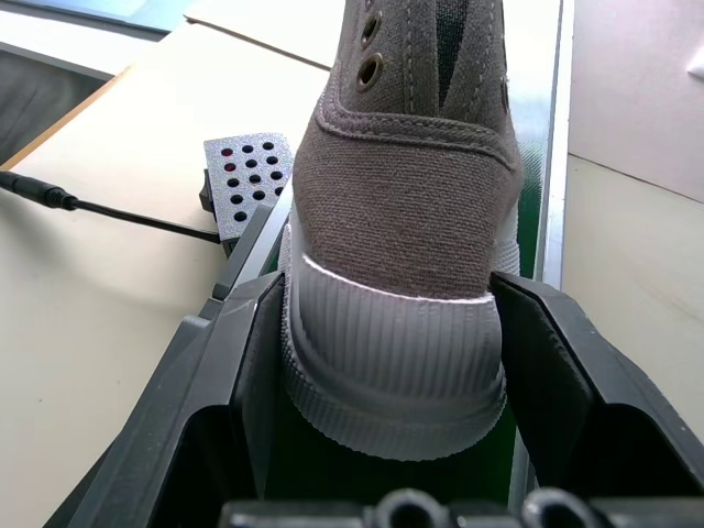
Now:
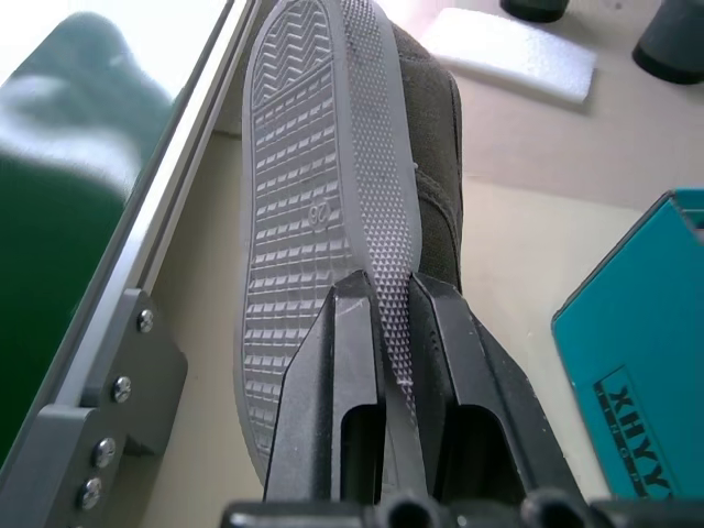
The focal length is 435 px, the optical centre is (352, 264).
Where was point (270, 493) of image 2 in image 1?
on the gripper
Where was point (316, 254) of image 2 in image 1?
out of view
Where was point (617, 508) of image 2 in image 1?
on the gripper
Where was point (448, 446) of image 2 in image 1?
on the gripper
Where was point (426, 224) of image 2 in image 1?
moved
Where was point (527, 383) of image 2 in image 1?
on the gripper
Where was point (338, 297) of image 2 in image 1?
on the gripper
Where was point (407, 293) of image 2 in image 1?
on the gripper
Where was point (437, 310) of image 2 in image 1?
on the gripper
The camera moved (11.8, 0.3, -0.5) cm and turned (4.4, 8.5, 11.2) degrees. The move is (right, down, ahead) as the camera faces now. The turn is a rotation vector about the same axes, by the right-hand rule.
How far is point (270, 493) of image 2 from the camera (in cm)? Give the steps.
Same point in image 1: it moves with the camera, so can't triangulate
Depth ≈ 5.4 cm
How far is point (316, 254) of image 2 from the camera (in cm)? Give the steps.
Same point in image 1: out of view, so can't triangulate
Depth ≈ 11.0 cm
